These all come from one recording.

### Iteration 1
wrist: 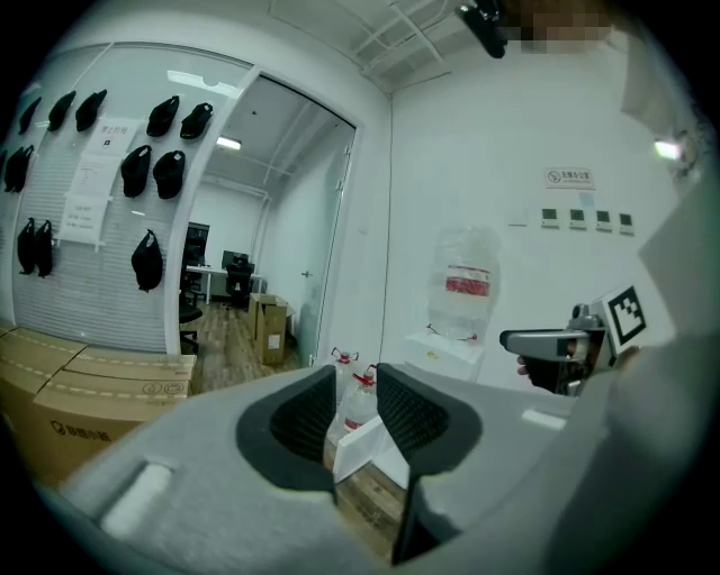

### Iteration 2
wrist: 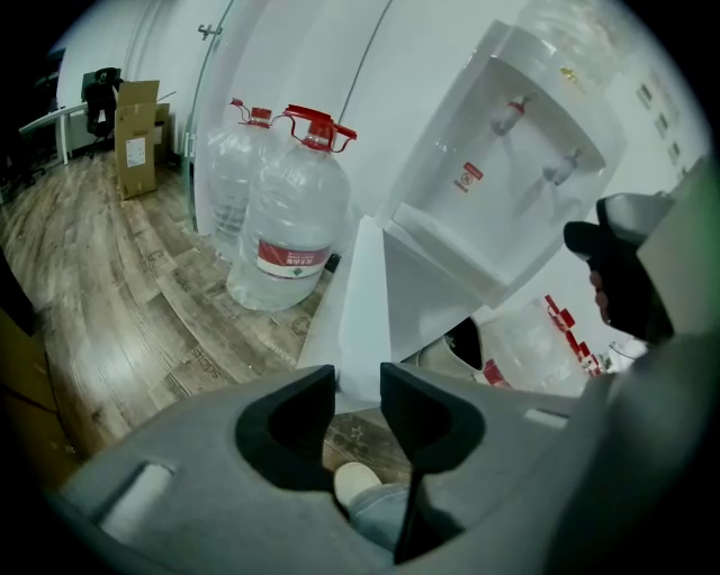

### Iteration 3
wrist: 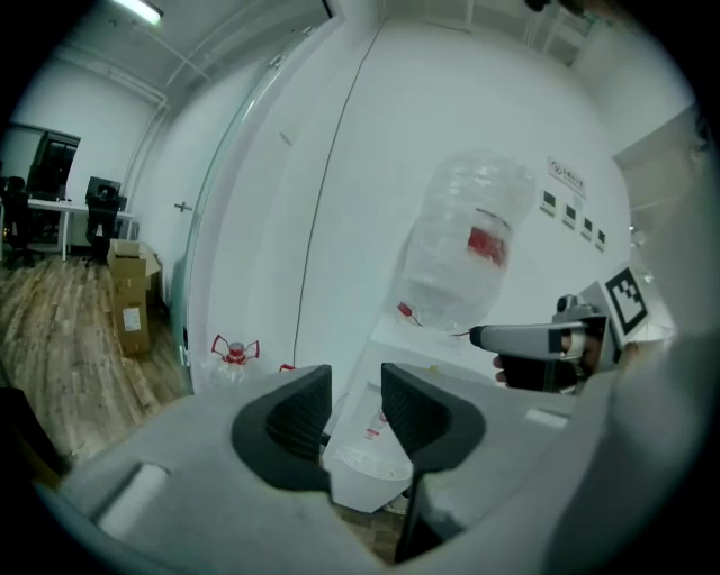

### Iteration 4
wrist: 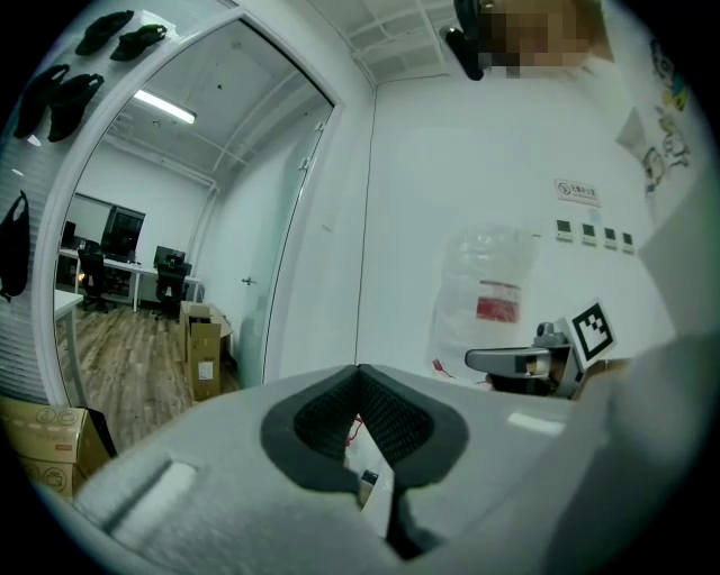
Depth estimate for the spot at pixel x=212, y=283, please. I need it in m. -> approx. 2.27 metres
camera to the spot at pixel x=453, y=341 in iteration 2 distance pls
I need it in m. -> approx. 0.53 metres
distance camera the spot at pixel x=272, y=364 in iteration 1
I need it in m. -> approx. 1.65 metres
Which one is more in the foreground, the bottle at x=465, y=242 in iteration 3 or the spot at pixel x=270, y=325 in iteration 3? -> the bottle at x=465, y=242 in iteration 3
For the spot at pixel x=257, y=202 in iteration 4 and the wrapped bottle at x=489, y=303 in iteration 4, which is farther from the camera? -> the spot at pixel x=257, y=202 in iteration 4
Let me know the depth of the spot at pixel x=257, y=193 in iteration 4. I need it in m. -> approx. 1.84 metres
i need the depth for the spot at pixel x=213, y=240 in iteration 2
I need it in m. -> approx. 0.54 metres
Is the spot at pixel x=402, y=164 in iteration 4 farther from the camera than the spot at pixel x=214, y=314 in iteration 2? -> yes
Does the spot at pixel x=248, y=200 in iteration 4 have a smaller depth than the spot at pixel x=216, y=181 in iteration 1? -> yes
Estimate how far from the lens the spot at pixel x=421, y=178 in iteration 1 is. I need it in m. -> approx. 0.99 metres
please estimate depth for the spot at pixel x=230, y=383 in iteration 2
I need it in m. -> approx. 0.33 metres
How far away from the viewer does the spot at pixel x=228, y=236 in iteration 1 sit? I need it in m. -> approx. 3.49 metres
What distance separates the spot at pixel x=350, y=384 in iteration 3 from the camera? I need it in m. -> approx. 0.64 metres
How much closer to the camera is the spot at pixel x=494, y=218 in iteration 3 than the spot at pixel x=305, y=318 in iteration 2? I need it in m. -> 0.27 metres
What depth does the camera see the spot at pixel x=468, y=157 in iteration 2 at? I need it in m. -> approx. 0.20 metres
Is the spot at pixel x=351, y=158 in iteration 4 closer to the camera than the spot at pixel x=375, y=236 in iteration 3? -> no
